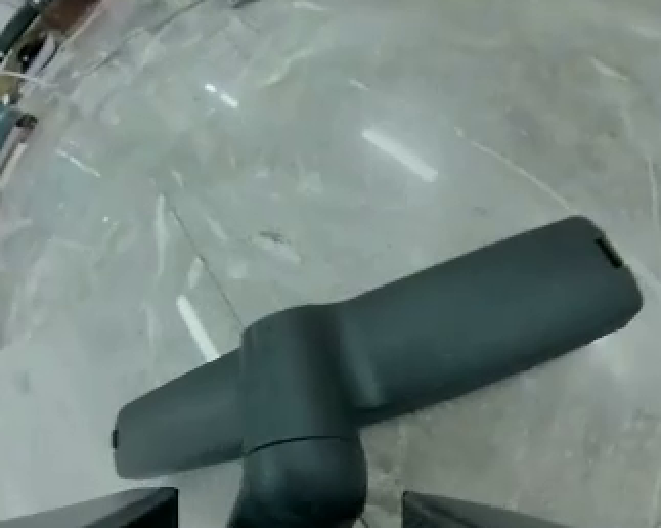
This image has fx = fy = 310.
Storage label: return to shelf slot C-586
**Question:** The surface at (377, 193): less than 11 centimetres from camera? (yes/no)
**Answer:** No.

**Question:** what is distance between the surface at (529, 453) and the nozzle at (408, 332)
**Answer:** About 8 centimetres.

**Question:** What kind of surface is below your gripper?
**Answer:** A smooth, shiny grey floor

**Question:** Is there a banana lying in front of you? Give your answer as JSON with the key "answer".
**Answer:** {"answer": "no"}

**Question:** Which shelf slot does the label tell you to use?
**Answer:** C-586

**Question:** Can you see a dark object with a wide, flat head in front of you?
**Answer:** Yes, you can

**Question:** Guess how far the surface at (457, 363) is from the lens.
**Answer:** About 10 centimetres.

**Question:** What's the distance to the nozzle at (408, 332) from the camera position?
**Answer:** About 10 centimetres.

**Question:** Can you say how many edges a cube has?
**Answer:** Twelve edges

